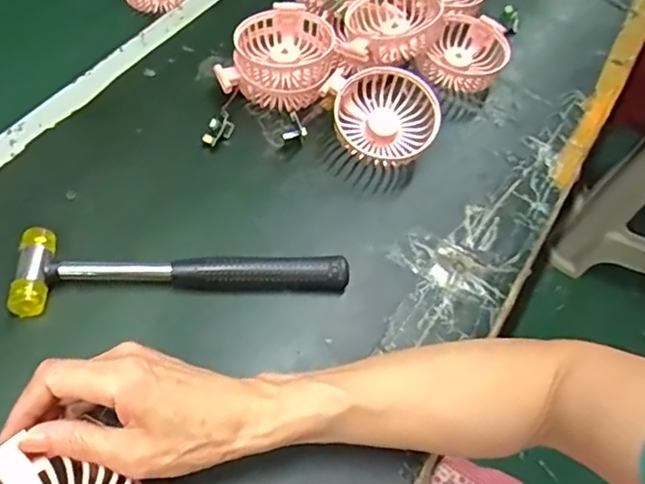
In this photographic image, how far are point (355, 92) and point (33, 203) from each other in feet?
0.957

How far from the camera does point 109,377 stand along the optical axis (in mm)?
300

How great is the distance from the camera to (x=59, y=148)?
19.46 inches

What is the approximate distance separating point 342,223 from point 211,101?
0.571 ft

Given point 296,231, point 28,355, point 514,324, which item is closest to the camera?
point 28,355

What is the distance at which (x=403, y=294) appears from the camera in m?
0.464

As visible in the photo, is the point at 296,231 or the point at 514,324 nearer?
the point at 296,231

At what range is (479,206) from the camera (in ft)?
1.705

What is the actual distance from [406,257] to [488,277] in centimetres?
6.5

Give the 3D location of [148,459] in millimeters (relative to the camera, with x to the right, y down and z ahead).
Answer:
(-91, 113, 306)

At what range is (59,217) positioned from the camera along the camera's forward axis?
1.484ft

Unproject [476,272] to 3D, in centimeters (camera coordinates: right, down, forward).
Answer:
(12.0, 2.4, 47.9)

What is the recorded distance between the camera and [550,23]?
72.6 cm

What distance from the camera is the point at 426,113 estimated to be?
53.3cm

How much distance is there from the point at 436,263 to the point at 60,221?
0.975 feet

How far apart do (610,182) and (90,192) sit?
3.344 ft

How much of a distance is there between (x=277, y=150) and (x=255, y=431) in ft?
0.888

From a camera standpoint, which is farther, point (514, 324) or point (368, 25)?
point (514, 324)

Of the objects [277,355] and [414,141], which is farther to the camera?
[414,141]

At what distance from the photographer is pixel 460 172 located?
1.803ft

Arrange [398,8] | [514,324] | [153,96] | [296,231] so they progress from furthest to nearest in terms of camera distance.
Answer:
[514,324], [398,8], [153,96], [296,231]

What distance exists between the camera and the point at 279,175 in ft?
1.685

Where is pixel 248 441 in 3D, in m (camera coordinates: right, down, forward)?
(-0.041, 0.110, 0.329)
